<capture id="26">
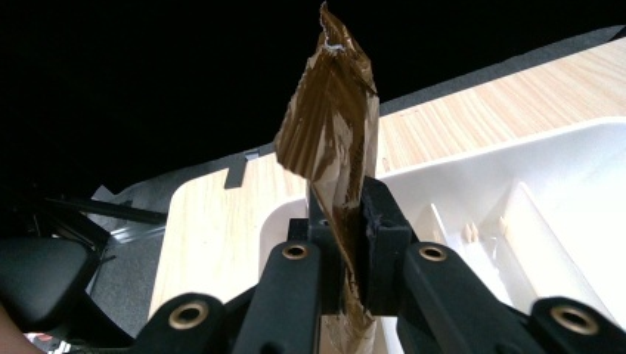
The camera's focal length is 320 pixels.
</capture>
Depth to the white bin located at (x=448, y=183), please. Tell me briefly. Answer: Roughly 209 mm.
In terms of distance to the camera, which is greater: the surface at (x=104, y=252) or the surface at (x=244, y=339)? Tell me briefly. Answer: the surface at (x=104, y=252)
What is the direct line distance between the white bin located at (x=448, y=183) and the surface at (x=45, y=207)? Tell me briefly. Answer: 1340 mm
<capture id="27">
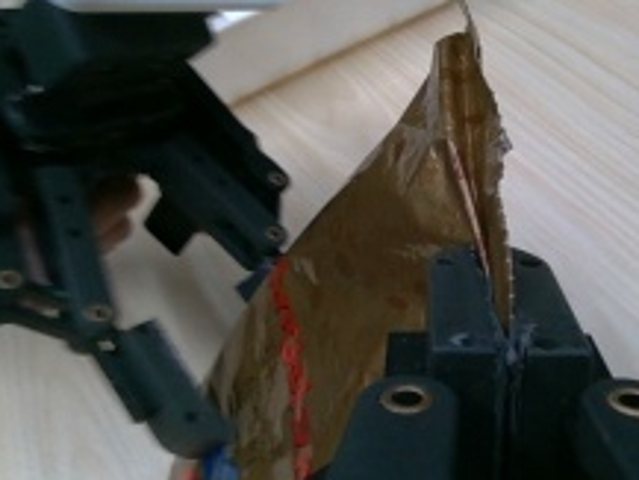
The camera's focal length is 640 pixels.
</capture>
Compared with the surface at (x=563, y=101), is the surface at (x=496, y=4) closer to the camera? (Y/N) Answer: N
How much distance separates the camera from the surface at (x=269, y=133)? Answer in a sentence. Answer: I'd estimate 355 mm.
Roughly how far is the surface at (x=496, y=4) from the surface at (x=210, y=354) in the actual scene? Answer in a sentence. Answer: The distance is about 267 mm.
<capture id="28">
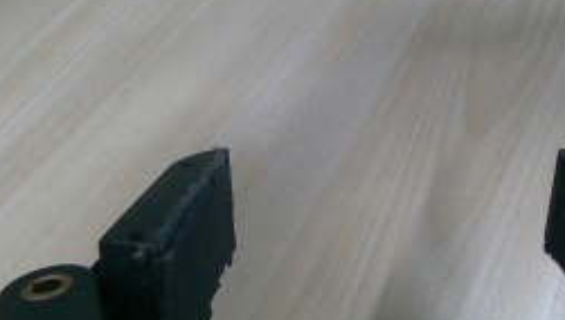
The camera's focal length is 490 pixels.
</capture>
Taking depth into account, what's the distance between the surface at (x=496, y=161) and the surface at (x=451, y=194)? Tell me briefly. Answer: 22 mm
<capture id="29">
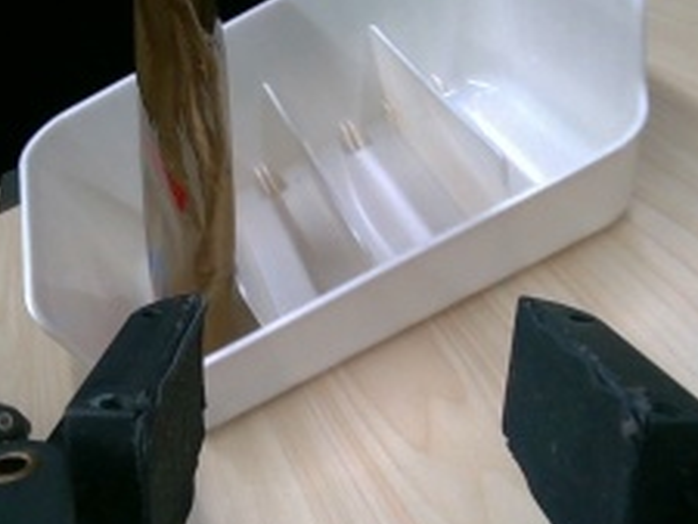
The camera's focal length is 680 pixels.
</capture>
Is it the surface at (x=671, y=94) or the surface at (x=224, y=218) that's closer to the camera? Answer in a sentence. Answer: It's the surface at (x=224, y=218).
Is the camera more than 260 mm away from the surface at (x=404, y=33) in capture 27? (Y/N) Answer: Y
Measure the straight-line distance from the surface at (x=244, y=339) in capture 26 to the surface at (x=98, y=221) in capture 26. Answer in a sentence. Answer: The distance is about 1647 mm.
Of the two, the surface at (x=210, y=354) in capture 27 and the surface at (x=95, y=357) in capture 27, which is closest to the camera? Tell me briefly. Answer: The surface at (x=95, y=357) in capture 27.
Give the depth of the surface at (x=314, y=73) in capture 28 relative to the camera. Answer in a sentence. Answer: It's about 181 mm away.
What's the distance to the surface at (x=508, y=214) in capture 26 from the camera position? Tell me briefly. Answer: Estimated at 231 mm.
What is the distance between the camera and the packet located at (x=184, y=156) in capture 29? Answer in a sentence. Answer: I'd estimate 219 mm.
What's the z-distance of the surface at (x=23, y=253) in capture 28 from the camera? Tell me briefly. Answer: Estimated at 149 mm.
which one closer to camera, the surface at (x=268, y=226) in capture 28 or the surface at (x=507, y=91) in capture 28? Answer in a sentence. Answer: It looks like the surface at (x=268, y=226) in capture 28 is nearer.
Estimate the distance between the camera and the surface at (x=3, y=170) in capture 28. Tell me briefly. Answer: 164 mm from the camera.
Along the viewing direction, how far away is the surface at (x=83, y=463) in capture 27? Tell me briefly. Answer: 256 mm or so.
